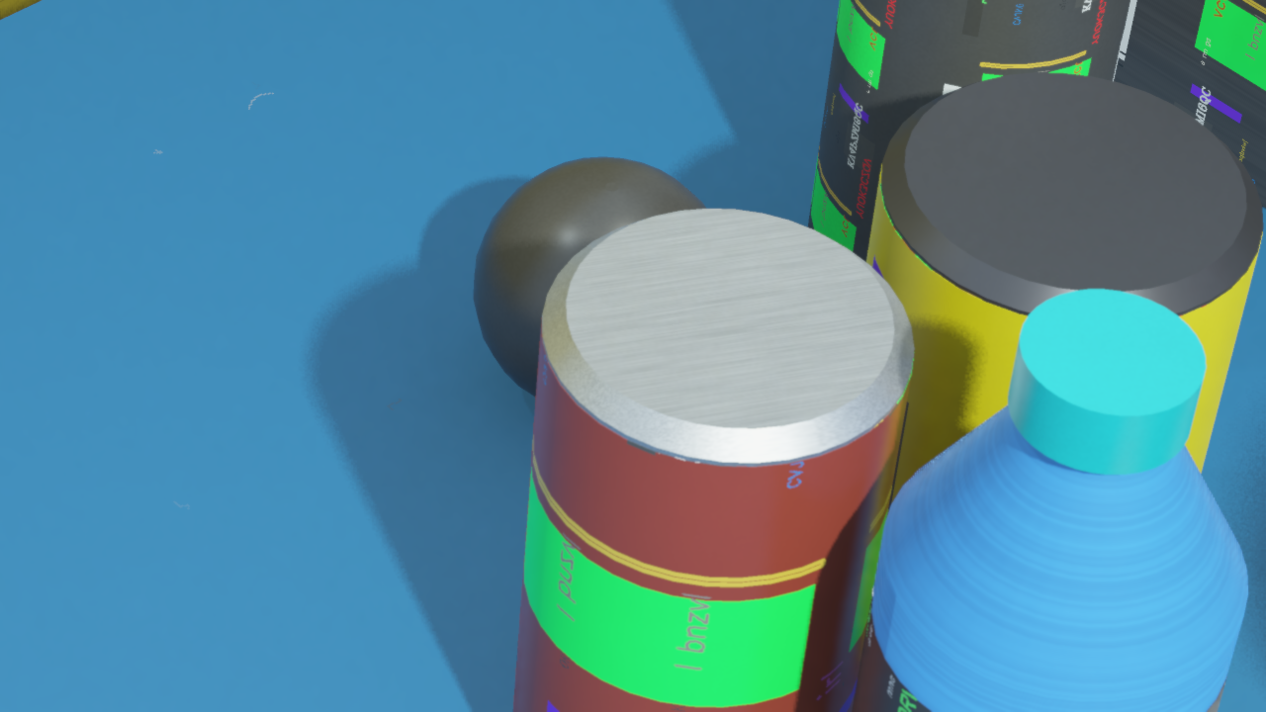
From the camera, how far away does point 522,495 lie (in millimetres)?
734

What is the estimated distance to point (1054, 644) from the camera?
1.812 feet

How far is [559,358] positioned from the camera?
591 mm

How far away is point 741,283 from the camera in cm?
60.4

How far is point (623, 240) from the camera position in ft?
2.003

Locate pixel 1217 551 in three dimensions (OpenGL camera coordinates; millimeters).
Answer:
(97, -32, -564)

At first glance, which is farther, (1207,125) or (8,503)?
(1207,125)

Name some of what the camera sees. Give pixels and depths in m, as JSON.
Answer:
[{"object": "bottle", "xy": [1064, 537], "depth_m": 0.549}]

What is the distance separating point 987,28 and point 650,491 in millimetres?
172

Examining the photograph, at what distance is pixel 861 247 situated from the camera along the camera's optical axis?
0.764 m

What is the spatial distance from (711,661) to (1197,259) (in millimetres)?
120

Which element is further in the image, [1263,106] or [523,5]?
[523,5]

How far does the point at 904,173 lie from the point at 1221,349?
0.229 feet

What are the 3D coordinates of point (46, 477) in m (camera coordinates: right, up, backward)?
(-0.125, -0.026, -0.728)

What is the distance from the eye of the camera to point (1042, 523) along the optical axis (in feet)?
1.802

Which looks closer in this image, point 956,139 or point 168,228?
point 956,139

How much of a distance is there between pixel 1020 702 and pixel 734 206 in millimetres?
273

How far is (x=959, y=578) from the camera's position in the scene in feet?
1.831
